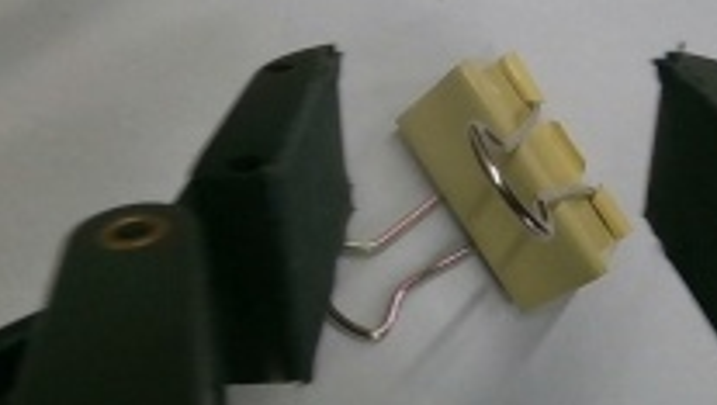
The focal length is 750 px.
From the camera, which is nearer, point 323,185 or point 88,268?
point 88,268

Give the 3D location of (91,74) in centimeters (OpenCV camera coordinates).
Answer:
(-4.4, -2.1, 13.0)

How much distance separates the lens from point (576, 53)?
15.3cm

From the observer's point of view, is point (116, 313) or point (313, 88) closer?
point (116, 313)

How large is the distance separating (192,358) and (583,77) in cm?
11.3

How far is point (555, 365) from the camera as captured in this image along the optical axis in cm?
13.6

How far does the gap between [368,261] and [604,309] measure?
1.84 inches

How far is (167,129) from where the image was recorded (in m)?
0.131

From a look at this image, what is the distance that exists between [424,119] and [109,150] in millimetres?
52

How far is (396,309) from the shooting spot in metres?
0.131

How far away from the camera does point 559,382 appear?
135 mm

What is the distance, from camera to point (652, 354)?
140mm

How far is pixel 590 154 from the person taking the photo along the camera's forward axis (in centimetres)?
14.8

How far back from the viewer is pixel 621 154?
15.0cm

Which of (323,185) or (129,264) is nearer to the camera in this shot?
(129,264)

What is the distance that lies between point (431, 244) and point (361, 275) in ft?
0.046

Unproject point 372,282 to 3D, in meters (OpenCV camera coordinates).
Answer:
(0.003, 0.014, 0.132)

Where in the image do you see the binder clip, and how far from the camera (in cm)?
(514, 178), 12.2 cm
